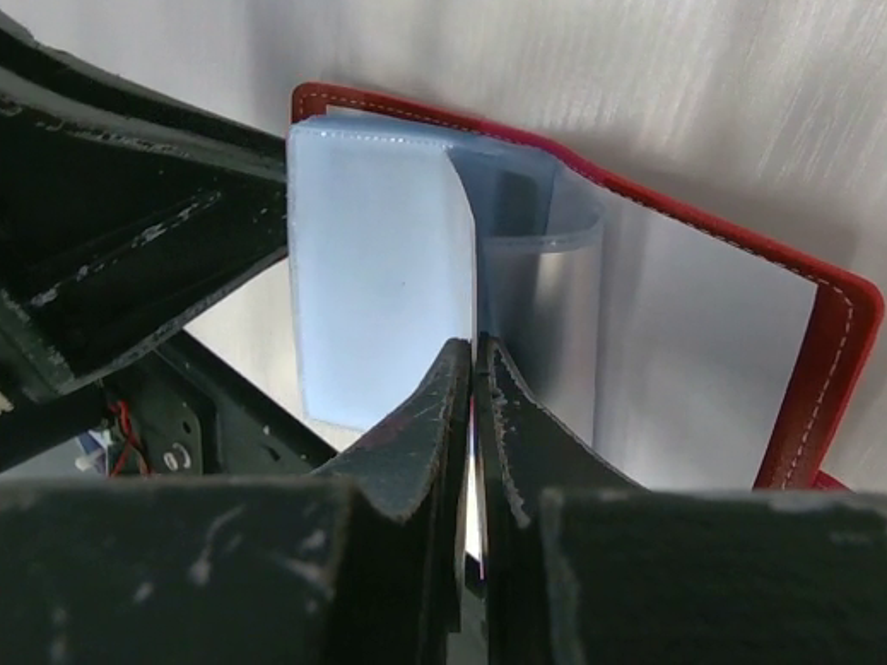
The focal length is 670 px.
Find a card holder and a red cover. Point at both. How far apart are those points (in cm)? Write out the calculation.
Card holder: pixel (701, 349), depth ~ 15.4 cm
Red cover: pixel (848, 306), depth ~ 13.2 cm
Gap across the image ~ 2.5 cm
Depth gap = 15.4 - 13.2 = 2.2 cm
Straight-line distance = sqrt(gap across the image**2 + depth gap**2) = sqrt(2.5**2 + 2.2**2) = 3.3 cm
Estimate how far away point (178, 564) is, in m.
0.031
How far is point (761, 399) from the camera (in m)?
0.149
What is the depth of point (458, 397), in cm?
10.7
